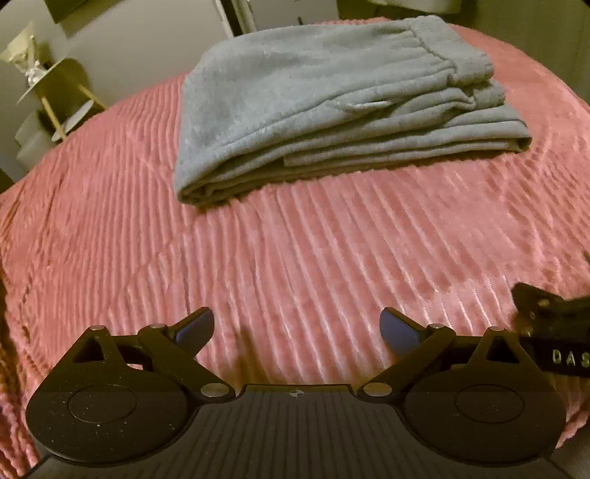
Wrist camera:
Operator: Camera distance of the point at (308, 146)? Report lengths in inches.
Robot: 8
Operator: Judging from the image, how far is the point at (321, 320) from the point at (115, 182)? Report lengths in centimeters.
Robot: 31
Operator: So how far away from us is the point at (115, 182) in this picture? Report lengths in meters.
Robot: 0.30
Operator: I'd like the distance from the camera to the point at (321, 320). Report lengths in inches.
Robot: 7
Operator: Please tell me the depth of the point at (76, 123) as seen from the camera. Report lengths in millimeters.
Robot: 1302
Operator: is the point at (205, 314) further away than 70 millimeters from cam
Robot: Yes.
